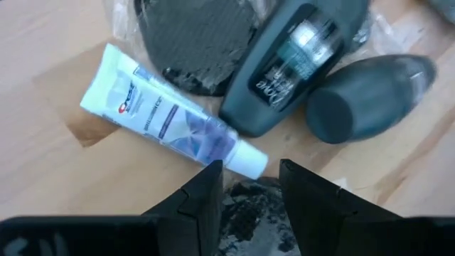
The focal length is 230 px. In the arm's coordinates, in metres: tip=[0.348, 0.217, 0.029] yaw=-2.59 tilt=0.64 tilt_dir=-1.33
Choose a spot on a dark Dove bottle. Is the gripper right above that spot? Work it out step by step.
Dark Dove bottle: at (298, 64)
Spot straight below the gripper: (244, 169)
Gap right in the picture ≈ 0.023 m
Gap up in the picture ≈ 0.052 m
Picture right, in the arm's axes = (cos(yaw), sin(yaw)) = (cos(-2.59), sin(-2.59)) = (-0.852, -0.524)
Picture up, in the arm's axes = (-sin(yaw), cos(yaw)) = (0.524, -0.852)
Move = gap right * picture right + gap up * picture up = 0.023 * (-0.852, -0.524) + 0.052 * (0.524, -0.852) = (0.008, -0.056) m
Goal = tip + move = (0.348, 0.217) + (0.008, -0.056) = (0.356, 0.161) m
Distance to move = sqrt(0.008^2 + (-0.056)^2) = 0.057 m
Lined up (within 0.02 m)? 0.057 >= 0.02, so no
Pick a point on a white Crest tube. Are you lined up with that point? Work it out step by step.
White Crest tube: at (171, 116)
Spot straight below the gripper: (244, 169)
Gap right in the picture ≈ -0.039 m
Gap up in the picture ≈ 0.025 m
Picture right, in the arm's axes = (cos(yaw), sin(yaw)) = (cos(-2.59), sin(-2.59)) = (-0.852, -0.524)
Picture up, in the arm's axes = (-sin(yaw), cos(yaw)) = (0.524, -0.852)
Move = gap right * picture right + gap up * picture up = -0.039 * (-0.852, -0.524) + 0.025 * (0.524, -0.852) = (0.046, -0.001) m
Goal = tip + move = (0.348, 0.217) + (0.046, -0.001) = (0.394, 0.216) m
Distance to move = sqrt(0.046^2 + (-0.001)^2) = 0.046 m
Lined up (within 0.02 m)? 0.046 >= 0.02, so no
